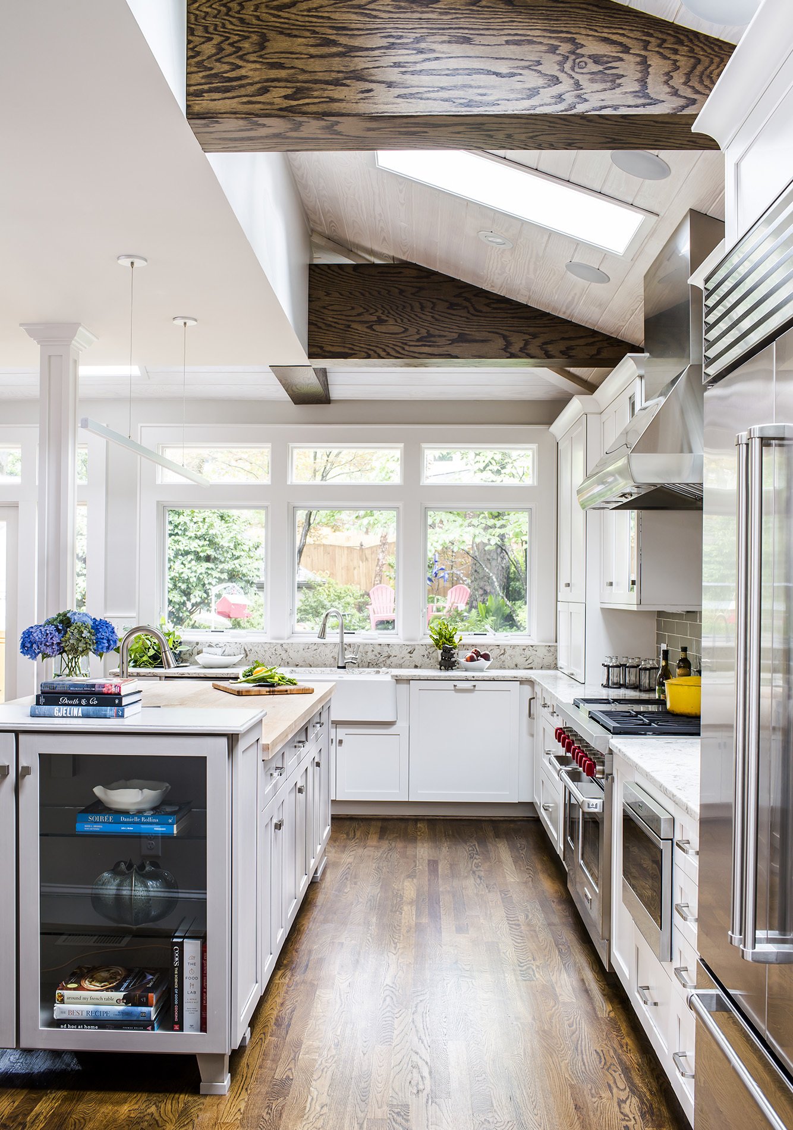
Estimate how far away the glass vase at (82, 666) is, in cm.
255.7
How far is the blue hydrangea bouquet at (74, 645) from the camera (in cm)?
251.4
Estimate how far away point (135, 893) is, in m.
2.36
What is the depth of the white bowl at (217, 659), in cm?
536.7
